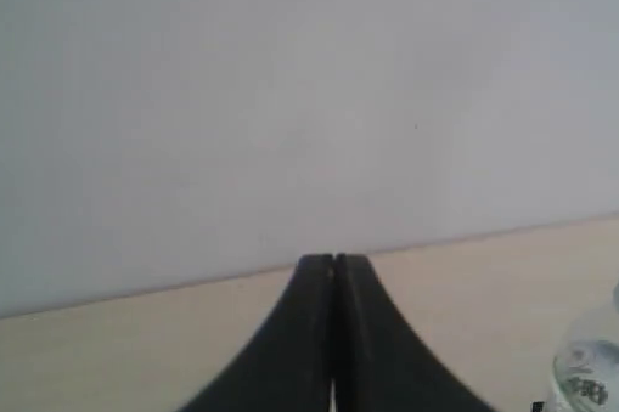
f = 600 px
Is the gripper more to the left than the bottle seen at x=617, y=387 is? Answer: yes
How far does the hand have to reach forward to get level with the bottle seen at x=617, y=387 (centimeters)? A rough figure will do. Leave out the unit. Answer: 16
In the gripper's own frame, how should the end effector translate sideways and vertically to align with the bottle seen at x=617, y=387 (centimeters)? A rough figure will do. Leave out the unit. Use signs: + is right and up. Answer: (15, -17)
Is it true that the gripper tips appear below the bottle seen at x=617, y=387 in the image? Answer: no
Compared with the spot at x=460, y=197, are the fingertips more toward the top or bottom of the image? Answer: bottom
